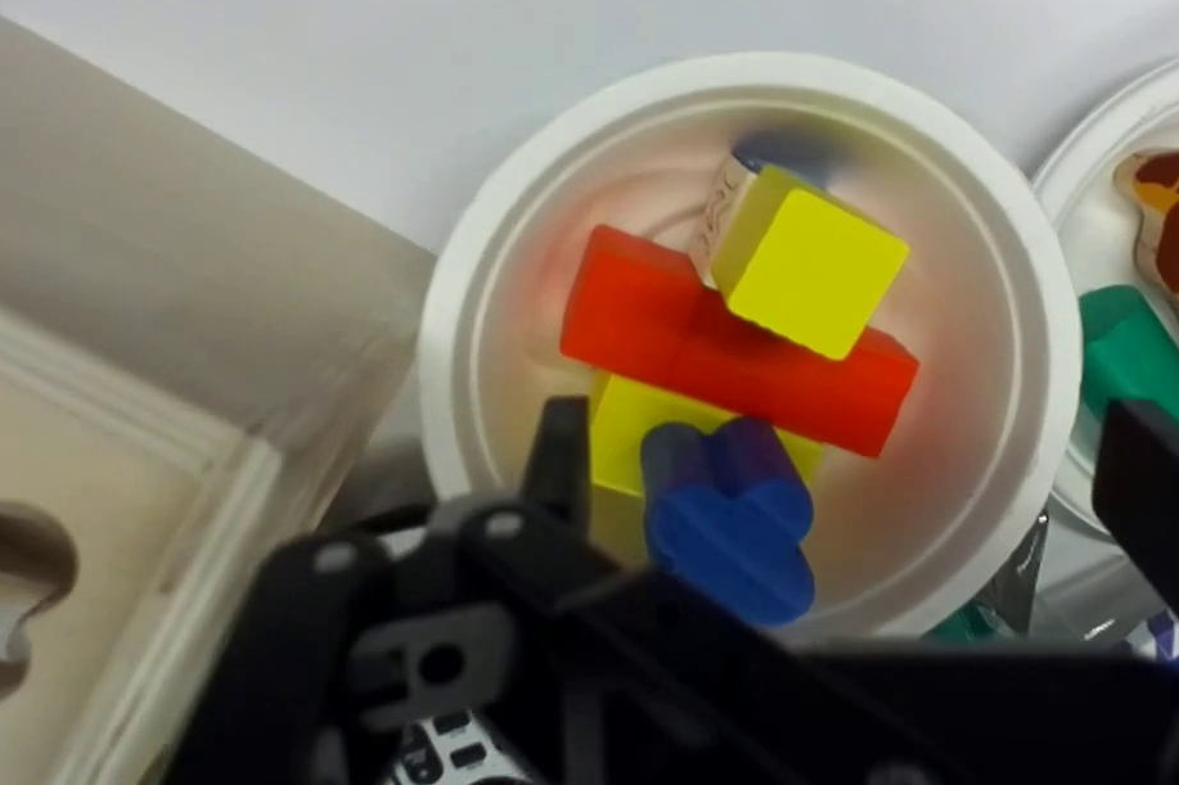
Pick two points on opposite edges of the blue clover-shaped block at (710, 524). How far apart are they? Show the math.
Real span: about 3.6 cm
Edges: (644, 528), (810, 520)
Span in pixels = sqrt((810 - 644)^2 + (528 - 520)^2) = 166 px
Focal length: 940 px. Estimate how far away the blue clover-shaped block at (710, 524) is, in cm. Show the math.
Depth = focal length * real span / span in pixels = 940 * 3.6 / 166 = 20.4 cm
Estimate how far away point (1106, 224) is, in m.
0.271
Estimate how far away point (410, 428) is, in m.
0.275
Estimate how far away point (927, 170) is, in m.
0.221
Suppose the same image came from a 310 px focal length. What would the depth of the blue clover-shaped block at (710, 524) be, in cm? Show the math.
Depth = focal length * real span / span in pixels = 310 * 3.6 / 166 = 6.7 cm
